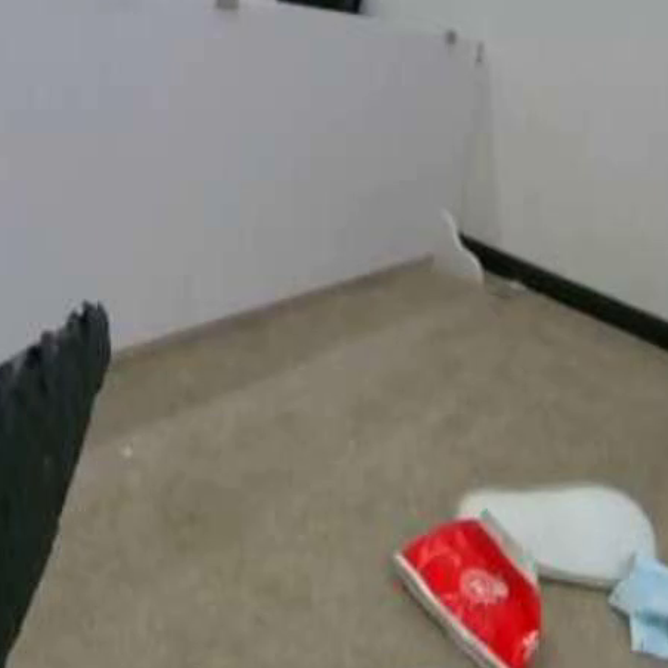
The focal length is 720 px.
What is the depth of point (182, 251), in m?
1.108
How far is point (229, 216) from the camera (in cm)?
117.0
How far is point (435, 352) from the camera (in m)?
1.324
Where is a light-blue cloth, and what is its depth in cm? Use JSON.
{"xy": [664, 605], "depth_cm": 79.0}
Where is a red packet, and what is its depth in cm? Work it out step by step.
Location: (472, 575)
Endpoints: (446, 628), (525, 553)
Span in the image = sqrt((525 - 446)**2 + (628 - 553)**2) = 109 px
Physical span ~ 10.6 cm
Depth = focal length * physical span / span in the image = 720 * 10.6 / 109 = 70.0 cm
